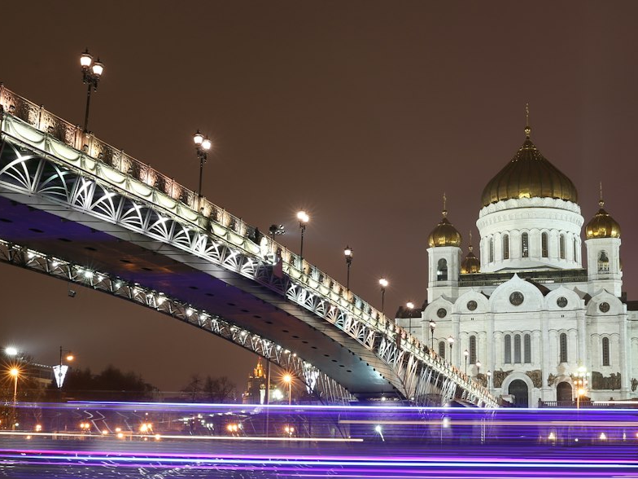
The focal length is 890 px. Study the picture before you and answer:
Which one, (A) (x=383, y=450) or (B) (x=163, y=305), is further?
(B) (x=163, y=305)

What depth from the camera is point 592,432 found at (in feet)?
75.8

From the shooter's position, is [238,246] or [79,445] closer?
[79,445]

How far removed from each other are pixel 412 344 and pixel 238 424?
652 inches

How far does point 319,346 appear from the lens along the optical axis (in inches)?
2118

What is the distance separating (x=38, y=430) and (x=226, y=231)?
1660cm

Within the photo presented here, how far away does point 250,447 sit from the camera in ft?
88.4

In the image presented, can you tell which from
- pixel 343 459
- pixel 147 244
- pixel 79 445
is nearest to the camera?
pixel 343 459

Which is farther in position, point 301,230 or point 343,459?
point 301,230

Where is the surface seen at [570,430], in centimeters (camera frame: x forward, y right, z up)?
(2258, 651, -495)

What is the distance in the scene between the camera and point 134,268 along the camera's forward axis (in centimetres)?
3809

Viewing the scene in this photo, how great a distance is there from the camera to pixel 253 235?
38.6m

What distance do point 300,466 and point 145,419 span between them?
2623 cm

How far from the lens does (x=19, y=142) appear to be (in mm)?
26141

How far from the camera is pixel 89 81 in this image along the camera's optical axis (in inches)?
1209

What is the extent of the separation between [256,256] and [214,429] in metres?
11.9

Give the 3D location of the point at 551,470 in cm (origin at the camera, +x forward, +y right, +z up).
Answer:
(1458, 390, -387)

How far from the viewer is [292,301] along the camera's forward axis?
42.4 meters

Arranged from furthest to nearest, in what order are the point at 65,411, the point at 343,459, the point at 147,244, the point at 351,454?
the point at 65,411, the point at 147,244, the point at 351,454, the point at 343,459

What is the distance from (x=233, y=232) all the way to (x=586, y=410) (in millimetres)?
17626

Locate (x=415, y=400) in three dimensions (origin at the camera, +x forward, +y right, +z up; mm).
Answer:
(63381, 6975, -11635)

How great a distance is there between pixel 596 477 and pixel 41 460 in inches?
483

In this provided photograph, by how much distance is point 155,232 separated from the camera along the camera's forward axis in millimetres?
32836
